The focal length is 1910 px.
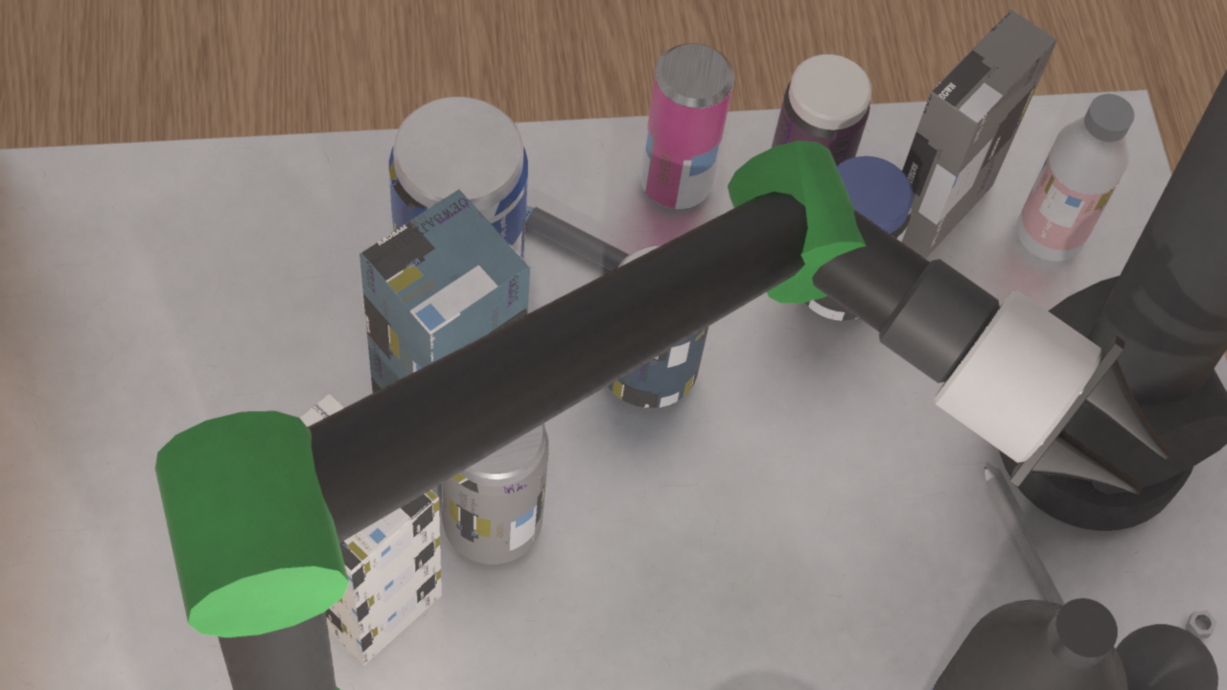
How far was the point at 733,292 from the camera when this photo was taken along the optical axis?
950 mm

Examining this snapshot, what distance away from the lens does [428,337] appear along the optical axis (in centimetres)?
109.2

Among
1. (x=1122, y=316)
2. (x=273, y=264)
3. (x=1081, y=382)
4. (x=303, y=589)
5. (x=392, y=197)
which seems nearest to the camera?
(x=303, y=589)

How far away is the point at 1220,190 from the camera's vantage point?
97.8 cm

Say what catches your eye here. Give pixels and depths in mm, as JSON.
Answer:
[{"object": "nut", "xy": [1206, 619], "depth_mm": 1253}, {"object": "can", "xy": [685, 125], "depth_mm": 1284}]

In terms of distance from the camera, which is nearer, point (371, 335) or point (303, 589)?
point (303, 589)

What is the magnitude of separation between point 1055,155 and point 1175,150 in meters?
1.292

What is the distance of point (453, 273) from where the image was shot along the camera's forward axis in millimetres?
1105

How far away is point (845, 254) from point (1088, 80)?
1654 millimetres

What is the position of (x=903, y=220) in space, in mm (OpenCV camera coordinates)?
(189, -81, 1249)

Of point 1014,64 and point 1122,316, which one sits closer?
point 1122,316

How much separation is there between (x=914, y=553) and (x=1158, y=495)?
0.164 m

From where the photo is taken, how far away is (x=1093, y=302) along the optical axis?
3.958ft

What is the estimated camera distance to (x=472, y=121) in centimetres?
122.7

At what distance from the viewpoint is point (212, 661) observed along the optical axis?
1198 mm

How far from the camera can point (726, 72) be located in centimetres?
127.6

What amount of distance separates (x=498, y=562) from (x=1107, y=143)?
0.488m

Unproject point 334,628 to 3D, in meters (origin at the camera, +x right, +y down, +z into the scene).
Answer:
(-0.175, 0.177, 1.196)
